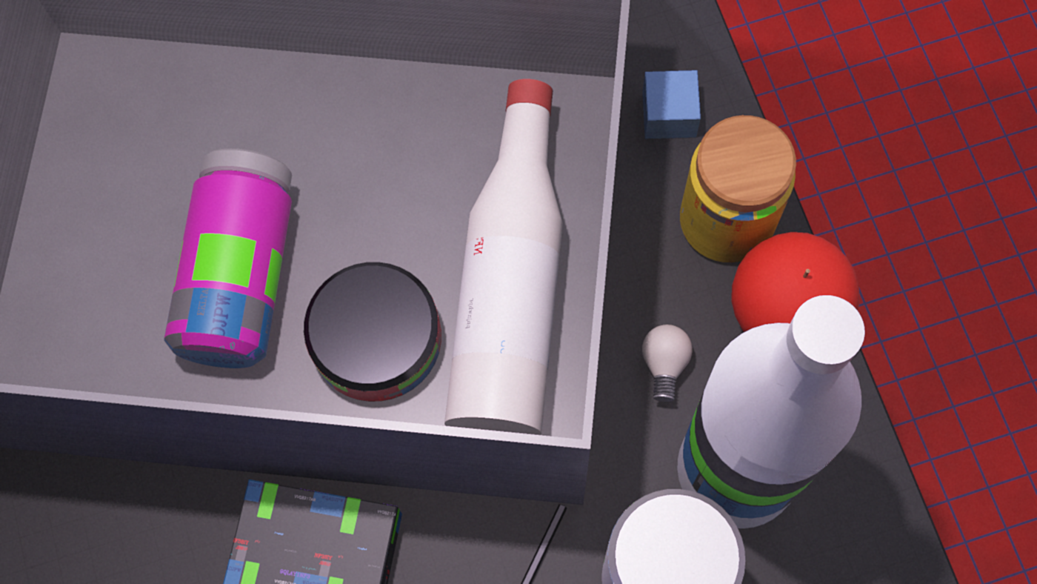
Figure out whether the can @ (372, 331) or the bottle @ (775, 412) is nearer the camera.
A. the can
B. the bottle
B
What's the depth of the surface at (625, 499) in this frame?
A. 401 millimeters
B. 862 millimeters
B
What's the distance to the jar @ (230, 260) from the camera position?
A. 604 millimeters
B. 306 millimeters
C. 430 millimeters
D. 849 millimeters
D
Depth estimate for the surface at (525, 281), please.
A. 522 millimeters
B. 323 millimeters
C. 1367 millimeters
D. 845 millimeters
D
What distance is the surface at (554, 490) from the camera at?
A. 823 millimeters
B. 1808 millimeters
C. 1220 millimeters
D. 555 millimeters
A
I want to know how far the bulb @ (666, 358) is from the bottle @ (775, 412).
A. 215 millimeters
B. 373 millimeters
A
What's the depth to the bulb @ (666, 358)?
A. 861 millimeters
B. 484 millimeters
A
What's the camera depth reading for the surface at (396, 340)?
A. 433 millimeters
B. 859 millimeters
B
